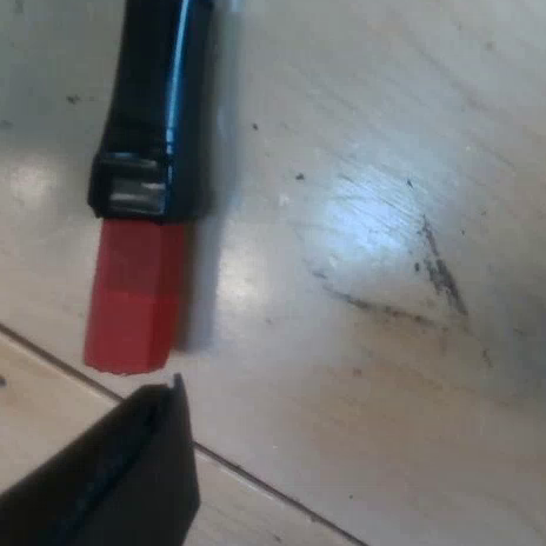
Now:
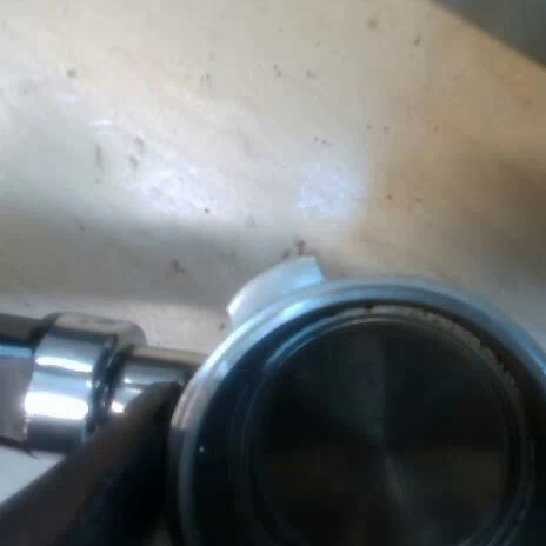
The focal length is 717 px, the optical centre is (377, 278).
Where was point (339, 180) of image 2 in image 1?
out of view
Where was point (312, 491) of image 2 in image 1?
out of view
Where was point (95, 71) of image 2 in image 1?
out of view
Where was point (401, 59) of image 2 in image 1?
out of view
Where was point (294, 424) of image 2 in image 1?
out of view
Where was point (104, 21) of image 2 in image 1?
out of view
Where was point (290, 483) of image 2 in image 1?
out of view
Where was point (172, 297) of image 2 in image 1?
out of view
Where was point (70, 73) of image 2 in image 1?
out of view
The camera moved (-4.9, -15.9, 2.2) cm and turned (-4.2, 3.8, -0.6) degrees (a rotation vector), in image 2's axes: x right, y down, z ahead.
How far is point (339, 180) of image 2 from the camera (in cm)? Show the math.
Match in image 1: out of view, so can't triangulate
Depth by eye ≈ 17.6 cm
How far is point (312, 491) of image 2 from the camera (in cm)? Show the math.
Match in image 1: out of view, so can't triangulate
Depth by eye ≈ 10.5 cm
